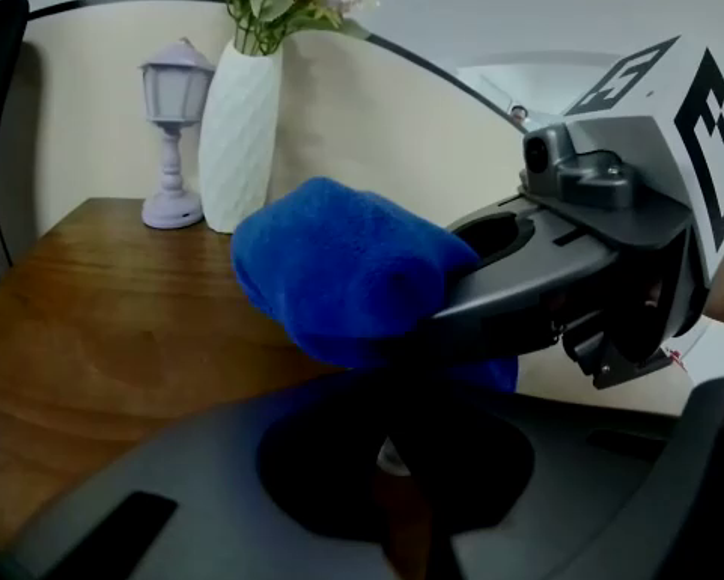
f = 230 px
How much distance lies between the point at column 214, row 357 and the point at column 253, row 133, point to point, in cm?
18.6
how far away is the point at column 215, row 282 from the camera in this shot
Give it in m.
0.174
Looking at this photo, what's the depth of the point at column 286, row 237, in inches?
3.6
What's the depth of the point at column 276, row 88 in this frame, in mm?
155
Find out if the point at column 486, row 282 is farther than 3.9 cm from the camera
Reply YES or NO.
YES
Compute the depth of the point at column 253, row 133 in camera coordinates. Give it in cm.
16.8
